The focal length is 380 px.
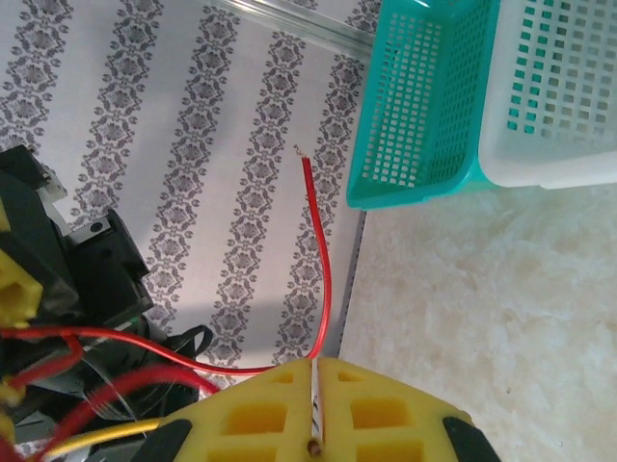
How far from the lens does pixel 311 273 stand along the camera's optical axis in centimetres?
77.3

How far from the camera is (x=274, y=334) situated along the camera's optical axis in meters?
0.751

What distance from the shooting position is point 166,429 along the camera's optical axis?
61 mm

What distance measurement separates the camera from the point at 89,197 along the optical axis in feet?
2.127

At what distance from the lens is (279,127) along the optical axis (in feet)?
2.456

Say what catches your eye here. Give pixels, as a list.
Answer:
- red wire (326,280)

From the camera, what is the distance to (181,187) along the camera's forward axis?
695mm

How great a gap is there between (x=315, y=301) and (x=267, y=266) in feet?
0.410

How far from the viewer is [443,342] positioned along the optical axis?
1.463ft

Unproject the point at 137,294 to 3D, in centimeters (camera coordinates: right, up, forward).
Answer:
(-7.4, -2.6, 16.4)

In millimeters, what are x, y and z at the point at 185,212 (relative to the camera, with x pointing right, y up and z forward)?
(-227, 42, 698)

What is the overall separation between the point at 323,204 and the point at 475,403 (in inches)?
18.98

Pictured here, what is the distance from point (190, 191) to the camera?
70.0 centimetres

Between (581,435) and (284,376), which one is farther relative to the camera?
(581,435)

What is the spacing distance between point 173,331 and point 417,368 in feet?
1.450

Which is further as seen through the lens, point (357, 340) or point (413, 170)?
point (357, 340)

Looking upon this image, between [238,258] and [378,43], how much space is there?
439 millimetres

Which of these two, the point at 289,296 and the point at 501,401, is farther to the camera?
the point at 289,296
